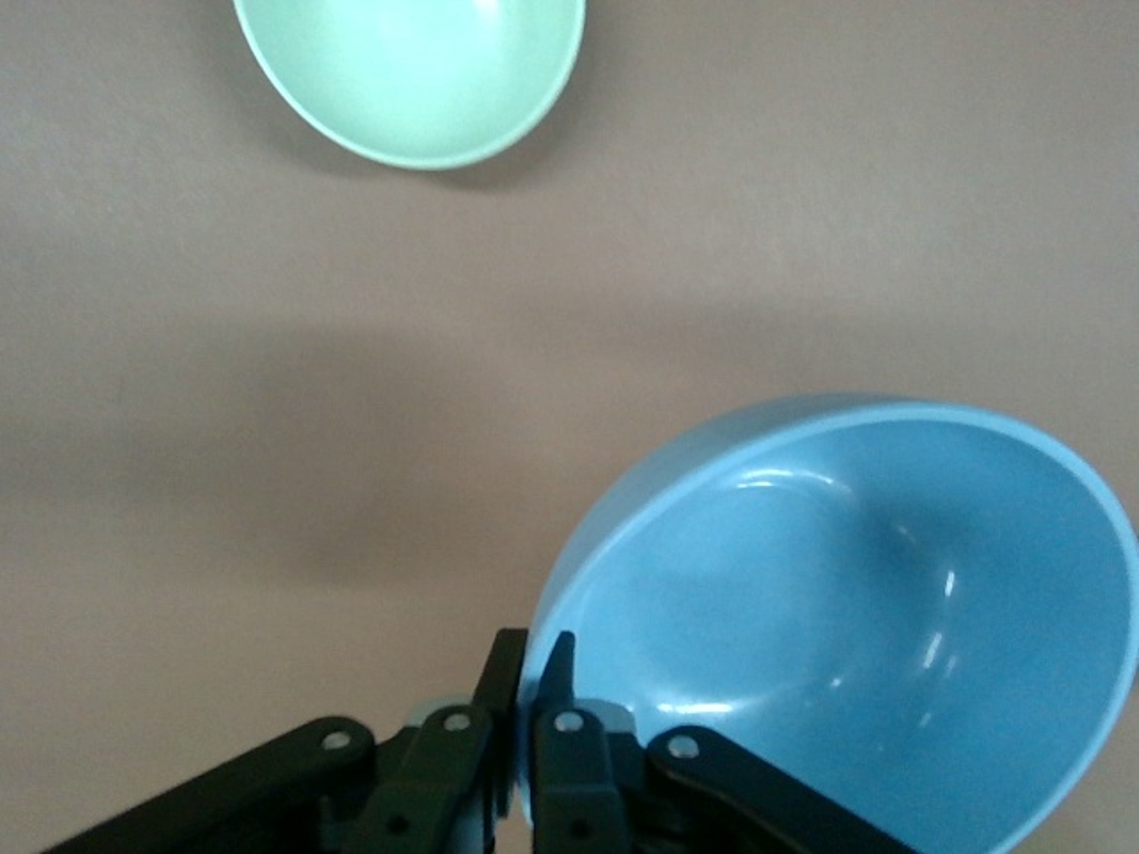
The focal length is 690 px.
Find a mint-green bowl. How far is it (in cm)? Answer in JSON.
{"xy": [411, 72], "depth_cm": 31.4}
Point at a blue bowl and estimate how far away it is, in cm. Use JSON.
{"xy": [856, 623], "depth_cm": 18.9}
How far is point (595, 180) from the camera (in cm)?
35.0
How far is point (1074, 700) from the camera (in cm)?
15.1
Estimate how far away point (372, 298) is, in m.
0.346
